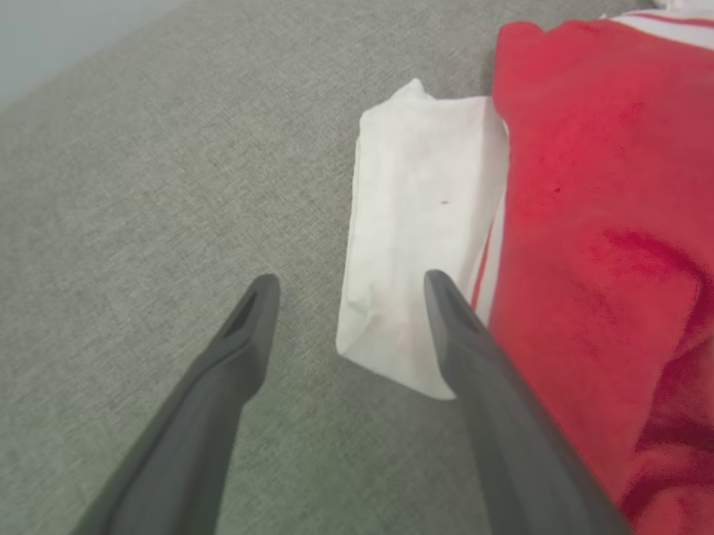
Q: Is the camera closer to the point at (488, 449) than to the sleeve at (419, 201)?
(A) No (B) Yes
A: B
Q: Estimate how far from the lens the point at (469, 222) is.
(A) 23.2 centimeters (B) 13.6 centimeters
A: B
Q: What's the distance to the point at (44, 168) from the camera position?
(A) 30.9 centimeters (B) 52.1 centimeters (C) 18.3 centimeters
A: C
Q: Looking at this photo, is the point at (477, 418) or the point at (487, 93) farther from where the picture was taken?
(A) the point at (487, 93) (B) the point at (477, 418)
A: A
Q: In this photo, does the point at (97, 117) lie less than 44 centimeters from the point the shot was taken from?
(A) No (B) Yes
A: B
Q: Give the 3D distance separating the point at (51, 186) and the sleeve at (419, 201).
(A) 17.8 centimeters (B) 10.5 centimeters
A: A
